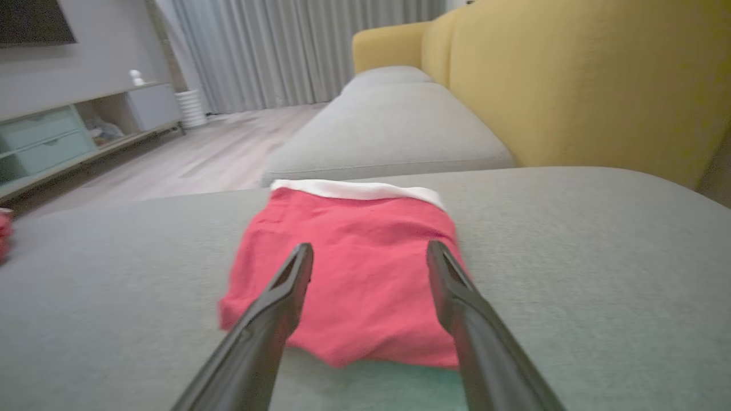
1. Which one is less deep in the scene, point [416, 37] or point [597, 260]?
point [597, 260]
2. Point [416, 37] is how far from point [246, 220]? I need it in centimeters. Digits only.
263.9
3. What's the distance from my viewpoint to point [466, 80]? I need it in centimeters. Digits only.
106.3
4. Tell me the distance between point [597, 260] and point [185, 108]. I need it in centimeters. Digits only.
358.1
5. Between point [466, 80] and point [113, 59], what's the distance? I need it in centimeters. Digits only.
301.2
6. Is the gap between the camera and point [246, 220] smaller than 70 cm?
yes
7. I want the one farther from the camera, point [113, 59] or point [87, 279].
point [113, 59]
